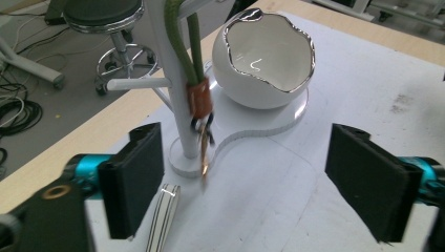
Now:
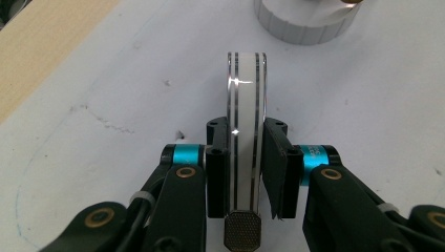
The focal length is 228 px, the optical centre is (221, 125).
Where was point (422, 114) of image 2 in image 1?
[237, 212]
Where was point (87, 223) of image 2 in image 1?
on the gripper
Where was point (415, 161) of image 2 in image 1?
[231, 234]
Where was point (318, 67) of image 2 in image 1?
[194, 189]
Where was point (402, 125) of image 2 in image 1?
[228, 217]
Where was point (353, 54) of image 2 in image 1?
[211, 182]
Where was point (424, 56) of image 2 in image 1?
[241, 184]
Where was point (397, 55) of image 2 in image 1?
[230, 183]
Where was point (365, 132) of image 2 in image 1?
[211, 221]
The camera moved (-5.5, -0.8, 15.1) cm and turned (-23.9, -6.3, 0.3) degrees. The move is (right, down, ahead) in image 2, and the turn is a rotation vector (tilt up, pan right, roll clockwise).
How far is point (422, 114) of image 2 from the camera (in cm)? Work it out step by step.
Same point in image 1: (237, 212)
Lens distortion: small
With the camera's turn undone = (237, 212) rotated by (23.9, 6.3, -0.3) degrees = (261, 113)
Disparity in x = 261 − 422 = -161 px
Pixels from centre = 261 − 221 = 40 px
Depth = (focal length × move right − pixels from centre × move ahead) ÷ disparity = (228 × (-5.5) − 40 × 15.1) ÷ (-161) = (-1254 − 604) ÷ (-161) = -1858 ÷ (-161) = 11.5 cm
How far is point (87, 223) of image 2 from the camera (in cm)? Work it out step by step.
Same point in image 1: it moves with the camera, so can't triangulate
Depth by eye ≈ 5.2 cm
